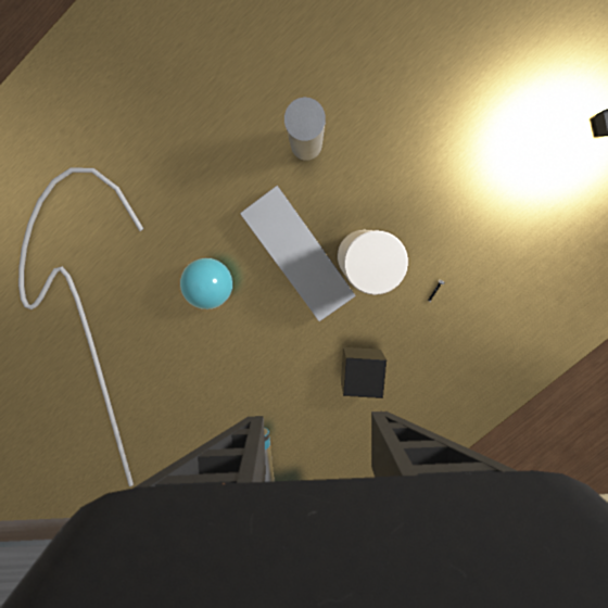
depth of the block at (298, 253) It's about 36.7 cm away.
For this image, determine the depth of the cylinder at (372, 261). Somewhere near 31.3 cm.
How far away from the viewer does the bolt at (440, 283) sit? It's 38.9 cm away.
What is the distance between the camera and the ball at (206, 283)? It's 35.4 cm away.
What's the camera depth reading for the point at (214, 116)? I'd say 37.2 cm.
Give the depth of the point at (28, 472) relative to the camera. That's 43.1 cm.
